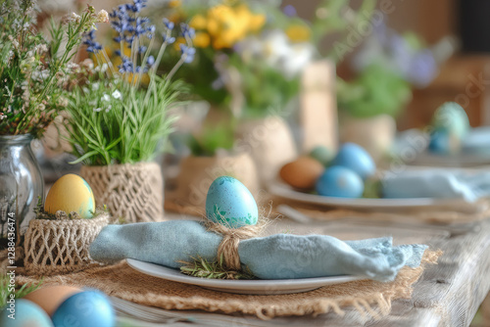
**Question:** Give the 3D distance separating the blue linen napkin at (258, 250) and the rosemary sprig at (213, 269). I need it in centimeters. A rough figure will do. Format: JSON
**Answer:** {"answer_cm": 5}

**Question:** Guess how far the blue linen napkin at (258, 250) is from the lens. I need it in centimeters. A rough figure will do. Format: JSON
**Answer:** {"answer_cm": 70}

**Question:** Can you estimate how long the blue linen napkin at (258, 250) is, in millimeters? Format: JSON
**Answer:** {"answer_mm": 273}

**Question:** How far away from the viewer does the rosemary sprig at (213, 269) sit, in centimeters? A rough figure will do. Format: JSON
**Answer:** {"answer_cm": 72}

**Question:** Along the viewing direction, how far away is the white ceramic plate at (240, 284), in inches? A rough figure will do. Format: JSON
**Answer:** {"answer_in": 27}

